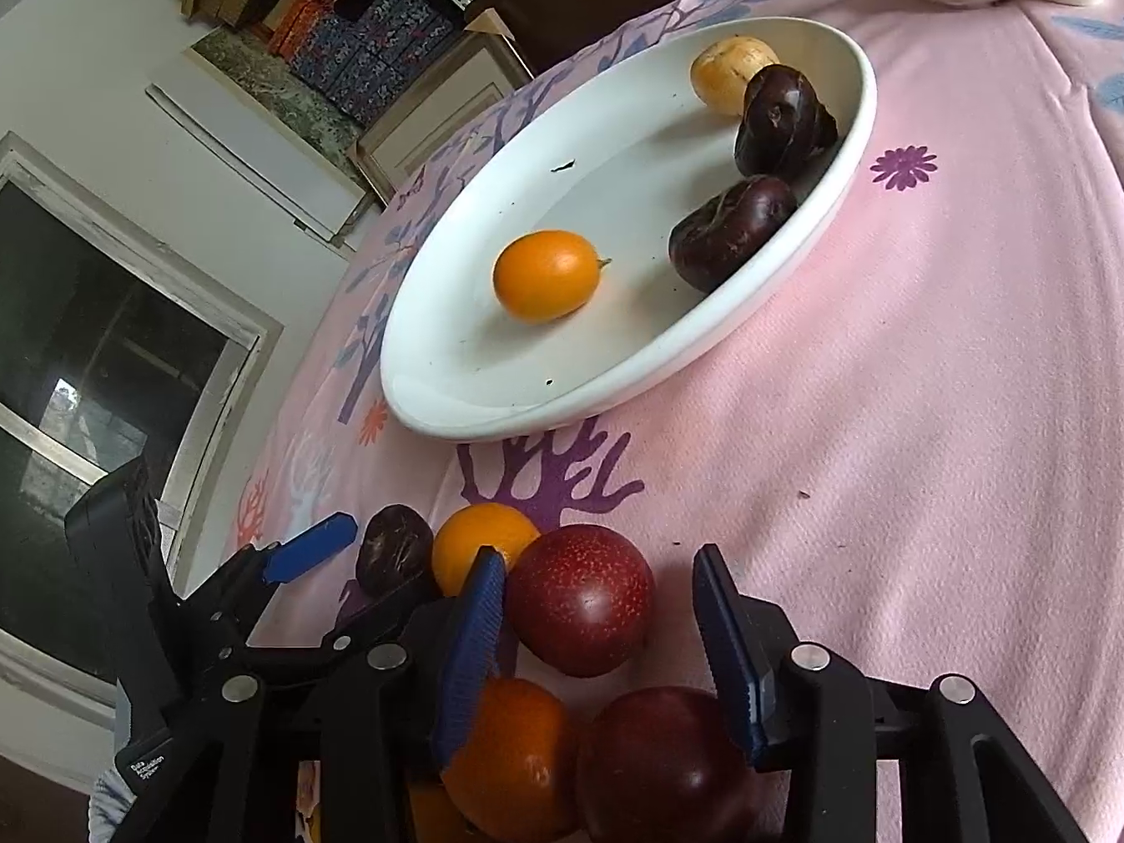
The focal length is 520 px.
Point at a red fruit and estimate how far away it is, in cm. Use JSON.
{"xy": [582, 601], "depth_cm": 10.5}
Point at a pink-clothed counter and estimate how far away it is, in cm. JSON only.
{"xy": [974, 363], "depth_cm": 10.1}
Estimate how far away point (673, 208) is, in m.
0.196
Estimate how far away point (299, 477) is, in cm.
34.4
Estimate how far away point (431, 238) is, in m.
0.284
